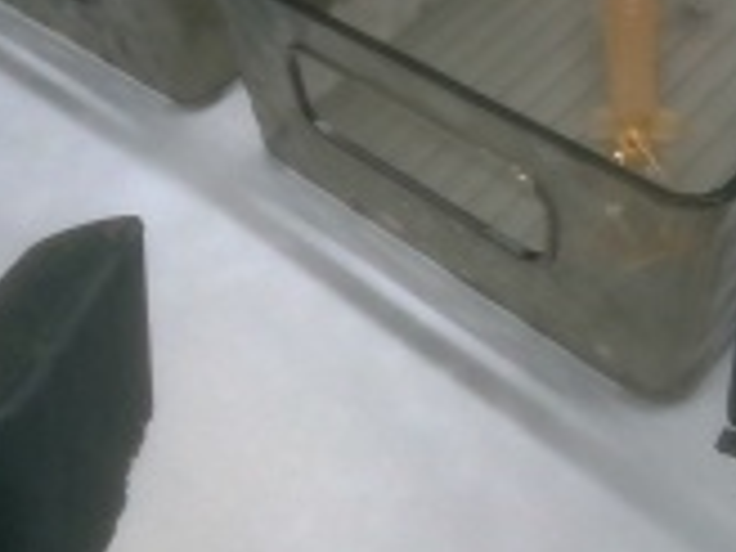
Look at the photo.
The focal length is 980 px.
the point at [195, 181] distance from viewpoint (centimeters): 30.5
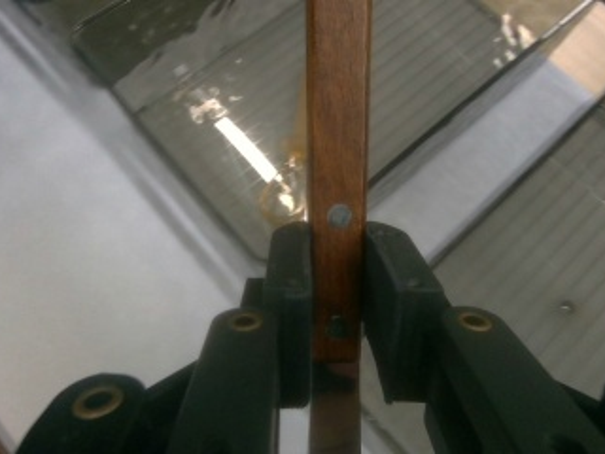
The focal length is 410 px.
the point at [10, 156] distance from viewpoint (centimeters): 26.1
